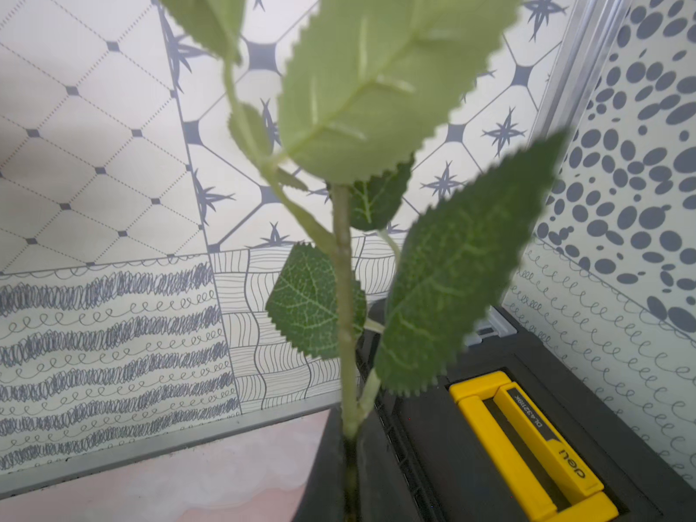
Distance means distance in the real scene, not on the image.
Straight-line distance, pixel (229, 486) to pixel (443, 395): twelve inches.
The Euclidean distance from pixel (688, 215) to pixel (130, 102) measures nineteen inches.
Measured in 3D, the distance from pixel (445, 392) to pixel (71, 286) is fifteen inches.
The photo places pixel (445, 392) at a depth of eleven inches.
